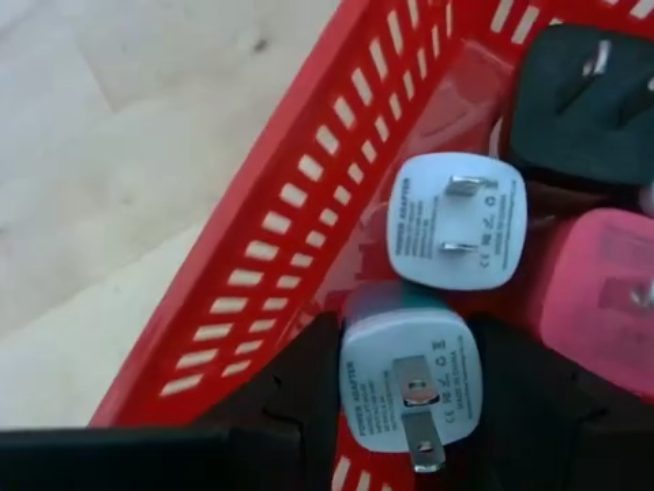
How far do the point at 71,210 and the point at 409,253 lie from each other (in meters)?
0.119

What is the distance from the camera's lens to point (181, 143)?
0.146 m

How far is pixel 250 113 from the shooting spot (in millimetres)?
142

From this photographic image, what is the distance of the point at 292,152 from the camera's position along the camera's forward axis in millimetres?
91

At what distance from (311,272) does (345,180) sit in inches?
1.14

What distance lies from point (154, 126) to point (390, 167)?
7.8 cm

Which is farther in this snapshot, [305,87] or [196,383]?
[196,383]

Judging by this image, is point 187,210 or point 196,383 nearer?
point 196,383

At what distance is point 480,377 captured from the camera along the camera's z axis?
89 millimetres

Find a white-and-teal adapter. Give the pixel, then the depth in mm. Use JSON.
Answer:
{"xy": [402, 358], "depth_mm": 88}

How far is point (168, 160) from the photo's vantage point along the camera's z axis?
0.483ft

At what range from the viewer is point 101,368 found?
151 mm

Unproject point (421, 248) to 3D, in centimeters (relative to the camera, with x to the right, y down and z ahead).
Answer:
(2.1, 0.1, 9.6)

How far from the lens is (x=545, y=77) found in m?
0.089

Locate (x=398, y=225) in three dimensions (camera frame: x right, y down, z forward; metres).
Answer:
(0.016, -0.004, 0.098)

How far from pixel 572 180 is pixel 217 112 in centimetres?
10.6

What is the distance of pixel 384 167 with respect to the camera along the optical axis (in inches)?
5.09
